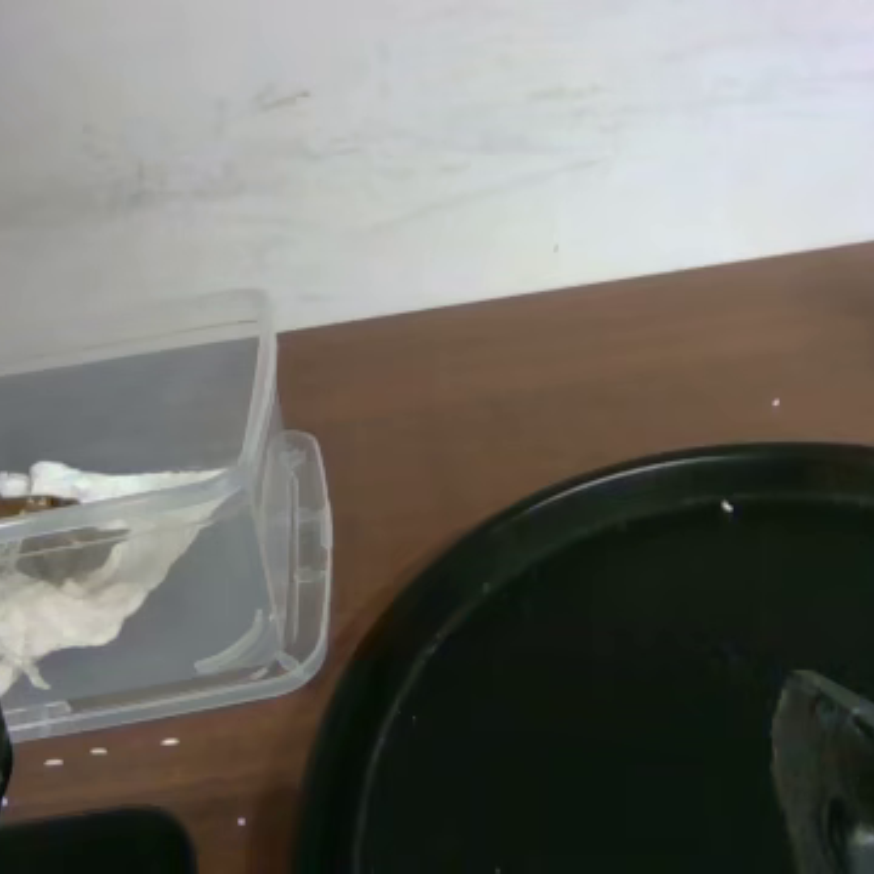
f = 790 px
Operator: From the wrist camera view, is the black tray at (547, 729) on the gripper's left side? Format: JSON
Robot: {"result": false}
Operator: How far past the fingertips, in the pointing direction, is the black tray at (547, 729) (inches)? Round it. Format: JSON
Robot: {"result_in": 5}
